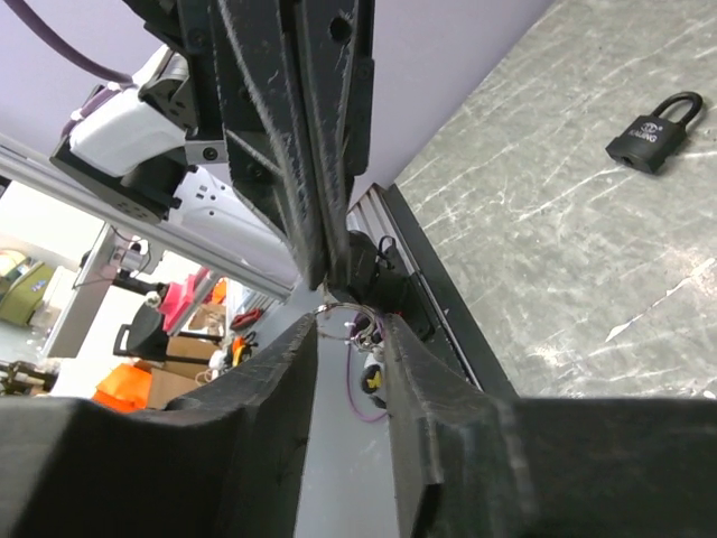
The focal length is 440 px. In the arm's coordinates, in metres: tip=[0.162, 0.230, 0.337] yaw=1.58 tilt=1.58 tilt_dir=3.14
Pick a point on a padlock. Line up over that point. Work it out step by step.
Padlock: at (653, 137)
Where the gripper would land: (695, 495)
Offset right in the image ≈ 0.107 m (as if seen from straight overhead; perspective puts the point's pixel left of the landing spot)
Offset up in the image ≈ 0.302 m
Image right, in the arm's axes = (cos(yaw), sin(yaw)) = (cos(1.58), sin(1.58)) = (-0.009, 1.000)
Image up, in the arm's axes = (-sin(yaw), cos(yaw)) = (-1.000, -0.009)
Move = offset right × image right + offset up × image up = 0.107 × (-0.009, 1.000) + 0.302 × (-1.000, -0.009) = (-0.303, 0.104) m
New position = tip + move = (0.162, 0.230) + (-0.303, 0.104) = (-0.141, 0.334) m
Distance to move = √((-0.303)² + 0.104²) = 0.320 m
Lined up before the move (within 0.02 m)? 0.320 ≥ 0.02, so no
